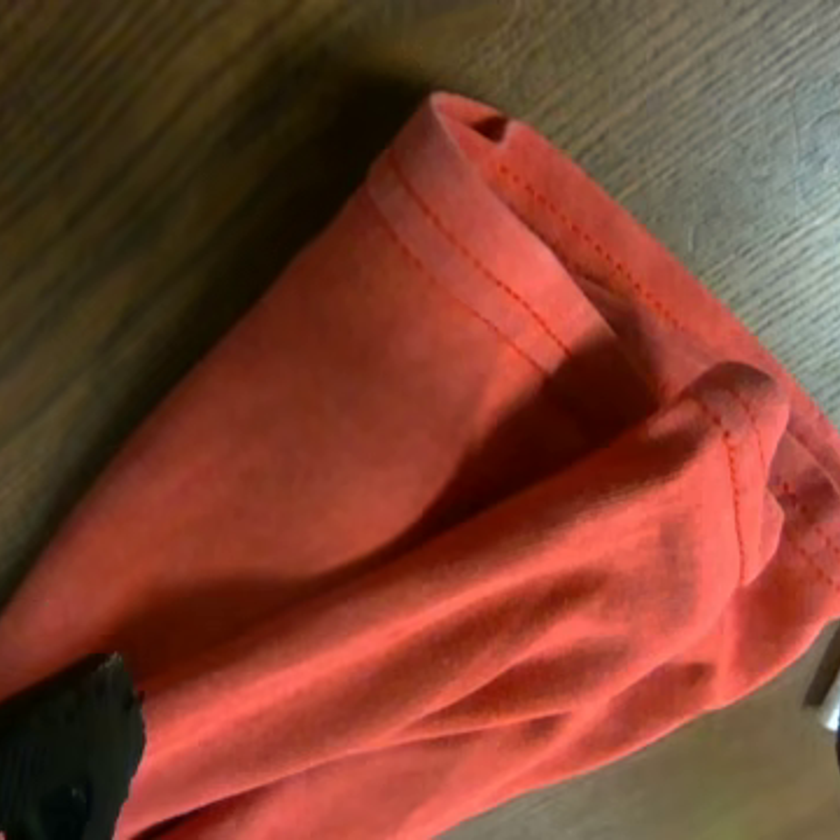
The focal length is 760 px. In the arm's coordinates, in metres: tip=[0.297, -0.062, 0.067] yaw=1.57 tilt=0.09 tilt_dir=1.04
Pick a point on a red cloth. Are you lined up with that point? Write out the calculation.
Red cloth: pixel (488, 516)
Spot straight below the gripper: (467, 461)
Gap right in the image ≈ 0.003 m
Gap up in the image ≈ -0.009 m
Image right, in the arm's axes = (cos(yaw), sin(yaw)) = (cos(1.57), sin(1.57)) = (0.001, 1.000)
Image up, in the arm's axes = (-sin(yaw), cos(yaw)) = (-1.000, 0.001)
Move = gap right × image right + gap up × image up = 0.003 × (0.001, 1.000) + (-0.009) × (-1.000, 0.001) = (0.009, 0.003) m
Target = tip + move = (0.297, -0.062) + (0.009, 0.003) = (0.306, -0.059) m
Length of the move = √(0.009² + 0.003²) = 0.009 m
Lined up (within 0.02 m)? 0.009 < 0.02, so yes
